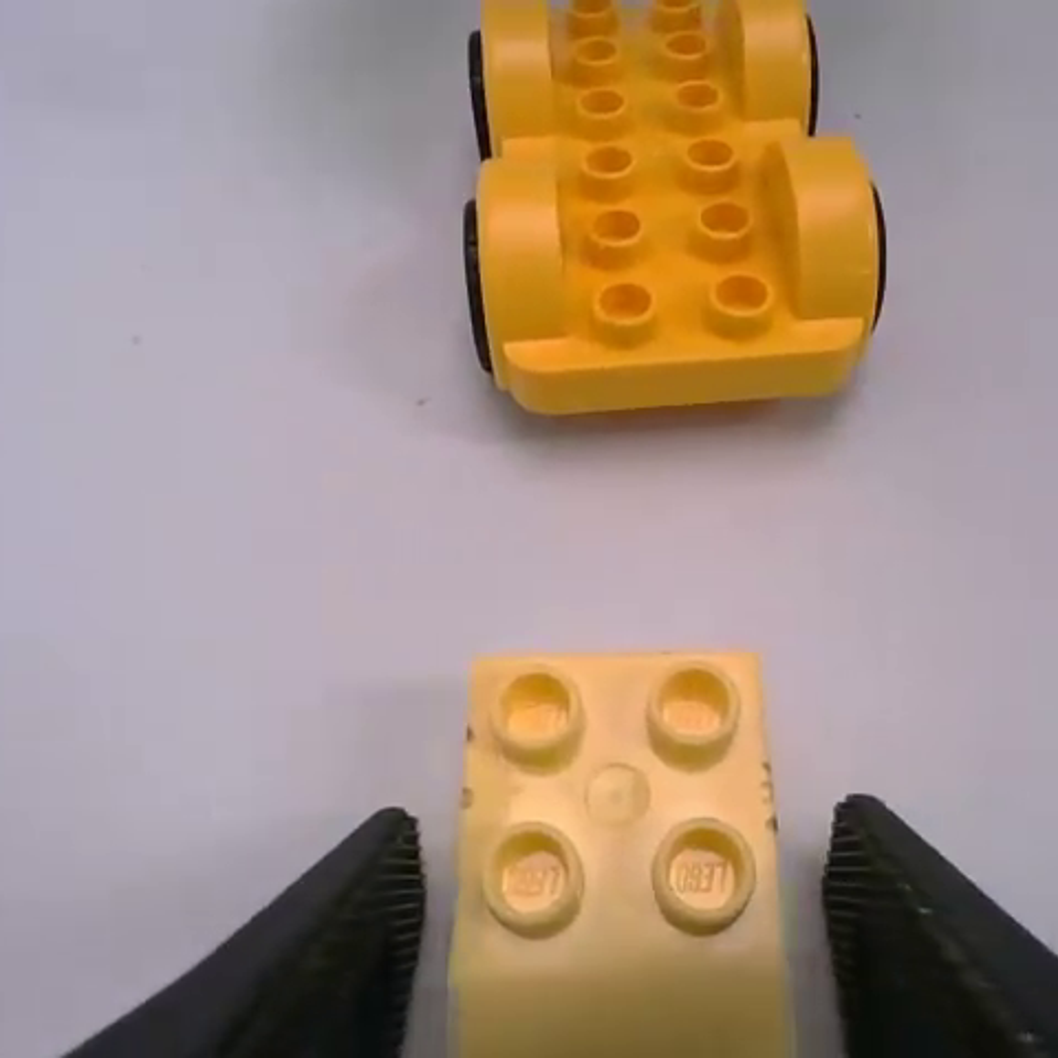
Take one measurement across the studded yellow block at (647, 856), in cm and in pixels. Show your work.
Actual span ≈ 3.0 cm
Opposite edges: (459, 856), (774, 856)
Apparent span = 774 - 459 = 315 px
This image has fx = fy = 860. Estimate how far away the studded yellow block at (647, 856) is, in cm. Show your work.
Depth = focal length × actual span / apparent span = 860 × 3.0 / 315 = 8.2 cm
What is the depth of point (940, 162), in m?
0.17
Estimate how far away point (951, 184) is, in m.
0.17
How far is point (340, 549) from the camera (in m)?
0.12
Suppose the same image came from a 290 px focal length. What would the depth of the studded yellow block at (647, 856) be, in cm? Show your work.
Depth = focal length × actual span / apparent span = 290 × 3.0 / 315 = 2.8 cm
